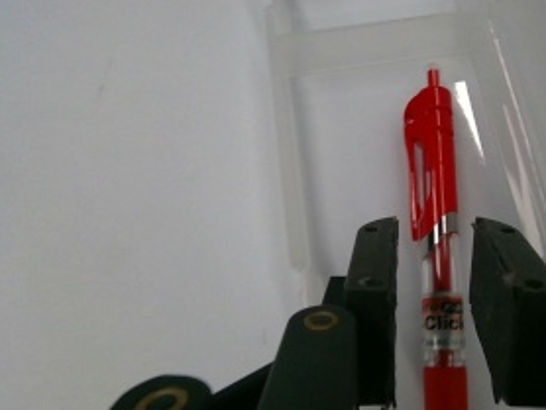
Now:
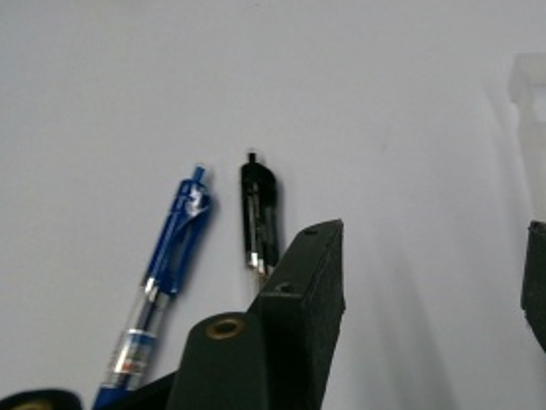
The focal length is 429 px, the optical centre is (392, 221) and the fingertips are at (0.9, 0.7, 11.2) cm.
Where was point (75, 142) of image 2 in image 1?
out of view
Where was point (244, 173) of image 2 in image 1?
out of view
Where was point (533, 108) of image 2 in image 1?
[298, 8]
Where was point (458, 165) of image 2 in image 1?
[198, 103]
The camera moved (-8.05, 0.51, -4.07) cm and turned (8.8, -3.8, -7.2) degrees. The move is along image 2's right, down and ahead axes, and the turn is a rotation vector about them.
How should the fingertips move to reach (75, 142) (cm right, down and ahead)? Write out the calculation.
In image 1: out of view, so can't triangulate
Estimated depth ~ 20.7 cm
Right of the camera ~ -15.5 cm
Down from the camera ~ -3.9 cm
From the fingertips = (right, down, depth) - fingertips = (-15.5, -3.9, 20.7) - (0.9, 0.7, 11.2) = (-16.4, -4.6, 9.5) cm
Would the fingertips close on that exact spot? no
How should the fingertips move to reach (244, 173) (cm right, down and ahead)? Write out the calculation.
In image 1: out of view, so can't triangulate
Estimated depth ~ 18.8 cm
Right of the camera = (x - centre x) * depth / focal length = (244 - 392) * 18.8 / 429 = -6.5 cm
Down from the camera = (y - centre y) * depth / focal length = (173 - 221) * 18.8 / 429 = -2.1 cm
From the fingertips = (right, down, depth) - fingertips = (-6.5, -2.1, 18.8) - (0.9, 0.7, 11.2) = (-7.4, -2.8, 7.6) cm
Would the fingertips close on that exact spot? no
